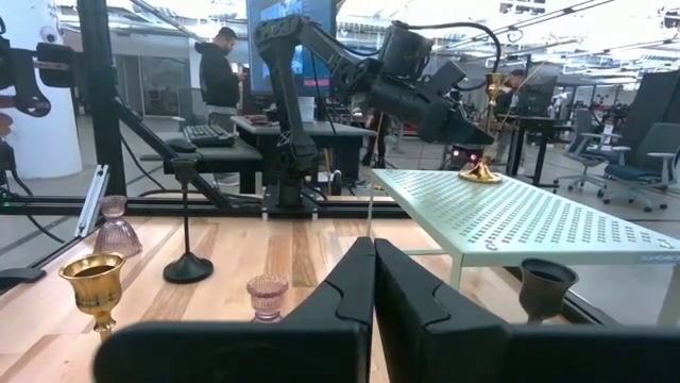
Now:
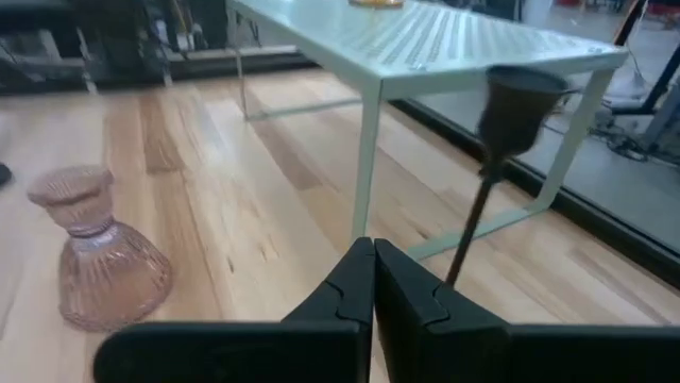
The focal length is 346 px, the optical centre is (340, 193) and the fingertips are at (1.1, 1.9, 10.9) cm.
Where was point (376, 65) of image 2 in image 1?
[461, 241]
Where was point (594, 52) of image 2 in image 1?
[666, 248]
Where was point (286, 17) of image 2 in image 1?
[405, 190]
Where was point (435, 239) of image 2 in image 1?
out of view
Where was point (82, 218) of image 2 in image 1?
[266, 307]
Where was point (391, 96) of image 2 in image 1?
[471, 264]
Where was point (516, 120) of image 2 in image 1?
[545, 296]
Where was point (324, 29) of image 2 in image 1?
[432, 204]
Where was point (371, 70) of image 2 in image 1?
[456, 245]
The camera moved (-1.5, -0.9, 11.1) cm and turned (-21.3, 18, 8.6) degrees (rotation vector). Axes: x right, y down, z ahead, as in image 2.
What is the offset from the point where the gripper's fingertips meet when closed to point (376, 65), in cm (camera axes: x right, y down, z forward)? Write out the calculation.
Same point in image 1: (461, 241)
Lens distortion: small
Without the rotation = (461, 241) rotated by (21.3, -18, -8.6) degrees = (344, 101)
Shift in y = 101 - 65 = 36 px
Pixels from centre = 101 - 193 = -92 px
Depth = (focal length * move down - pixels from centre * move ahead) / shift = (346 * (-0.9) - (-92) * 11.1) / 36 = (-311.4 - (-1021.2)) / 36 = 709.8 / 36 = 19.7 cm
Right of the camera = (x - centre x) * depth / focal length = (376 - 340) * 19.7 / 346 = 2.0 cm
Down from the camera = (y - centre y) * depth / focal length = (65 - 193) * 19.7 / 346 = -7.3 cm
From the fingertips = (right, down, depth) - fingertips = (2.0, -7.3, 19.7) - (1.1, 1.9, 10.9) = (0.9, -9.2, 8.8) cm
Between the fingers? no
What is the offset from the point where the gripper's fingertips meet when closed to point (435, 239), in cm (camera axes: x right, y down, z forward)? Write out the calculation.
Same point in image 1: out of view, so can't triangulate
Depth by eye ~ 30.5 cm
Right of the camera = (x - centre x) * depth / focal length = (435 - 340) * 30.5 / 346 = 8.4 cm
Down from the camera = (y - centre y) * depth / focal length = (239 - 193) * 30.5 / 346 = 4.1 cm
From the fingertips = (right, down, depth) - fingertips = (8.4, 4.1, 30.5) - (1.1, 1.9, 10.9) = (7.3, 2.2, 19.6) cm
Between the fingers? no
